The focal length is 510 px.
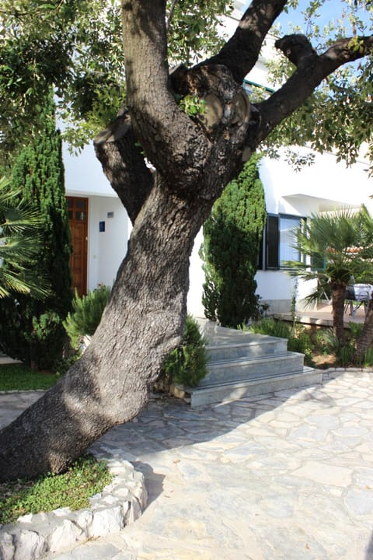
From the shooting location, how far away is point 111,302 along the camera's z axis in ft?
13.3

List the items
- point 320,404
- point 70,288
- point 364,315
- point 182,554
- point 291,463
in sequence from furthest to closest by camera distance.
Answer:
point 364,315
point 70,288
point 320,404
point 291,463
point 182,554

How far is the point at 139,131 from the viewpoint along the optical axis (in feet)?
11.8

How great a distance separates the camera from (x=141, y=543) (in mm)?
3506

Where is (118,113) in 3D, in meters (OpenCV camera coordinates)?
(-0.60, -1.46, 4.49)

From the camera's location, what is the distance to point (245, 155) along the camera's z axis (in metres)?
4.01

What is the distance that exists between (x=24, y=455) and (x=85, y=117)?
3.73 m

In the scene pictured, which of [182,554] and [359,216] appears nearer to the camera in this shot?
[182,554]

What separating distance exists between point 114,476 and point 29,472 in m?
0.66

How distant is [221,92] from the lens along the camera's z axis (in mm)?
3760

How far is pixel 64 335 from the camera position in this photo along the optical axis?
870cm

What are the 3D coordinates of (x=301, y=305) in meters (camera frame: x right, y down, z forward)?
(3.49, 0.76, 15.45)

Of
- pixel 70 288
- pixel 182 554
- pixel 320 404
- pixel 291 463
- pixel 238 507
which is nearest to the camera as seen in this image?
pixel 182 554

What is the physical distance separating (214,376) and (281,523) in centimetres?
374

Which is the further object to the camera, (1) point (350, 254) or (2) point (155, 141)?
(1) point (350, 254)

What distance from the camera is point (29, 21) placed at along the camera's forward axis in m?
5.79

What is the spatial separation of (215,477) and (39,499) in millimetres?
1734

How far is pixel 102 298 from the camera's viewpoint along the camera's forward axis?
792 centimetres

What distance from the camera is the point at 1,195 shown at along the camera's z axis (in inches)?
295

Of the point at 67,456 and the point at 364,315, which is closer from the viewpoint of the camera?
the point at 67,456

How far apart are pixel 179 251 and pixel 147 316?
56 cm

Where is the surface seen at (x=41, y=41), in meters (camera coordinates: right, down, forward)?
(-1.62, -2.67, 5.72)

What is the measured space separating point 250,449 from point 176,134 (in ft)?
11.5
